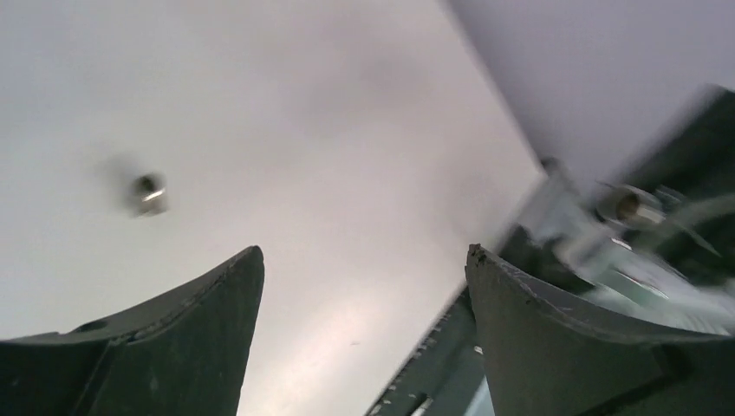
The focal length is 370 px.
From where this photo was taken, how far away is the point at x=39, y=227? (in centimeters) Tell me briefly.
Approximately 31.0 cm.
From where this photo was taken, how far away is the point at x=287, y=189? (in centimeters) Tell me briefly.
Approximately 43.6 cm.
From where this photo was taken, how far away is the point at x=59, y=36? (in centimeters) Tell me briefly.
Approximately 34.5 cm.
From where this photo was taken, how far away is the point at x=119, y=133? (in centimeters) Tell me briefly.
Approximately 35.4 cm.
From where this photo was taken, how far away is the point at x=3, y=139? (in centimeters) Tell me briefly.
Approximately 30.9 cm.
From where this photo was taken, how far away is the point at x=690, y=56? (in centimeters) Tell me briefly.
Approximately 55.3 cm.
